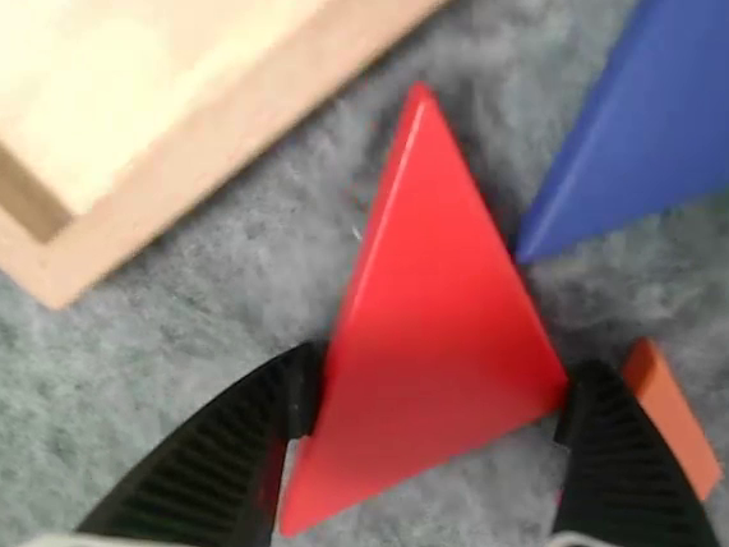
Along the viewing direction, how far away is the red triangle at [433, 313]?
Around 9.8 cm

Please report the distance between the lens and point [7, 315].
Around 11.5 cm

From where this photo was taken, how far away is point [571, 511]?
Around 8.1 cm

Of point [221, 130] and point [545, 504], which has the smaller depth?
Point [221, 130]

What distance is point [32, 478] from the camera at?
Around 13.4 cm

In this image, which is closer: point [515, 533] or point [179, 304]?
Point [179, 304]

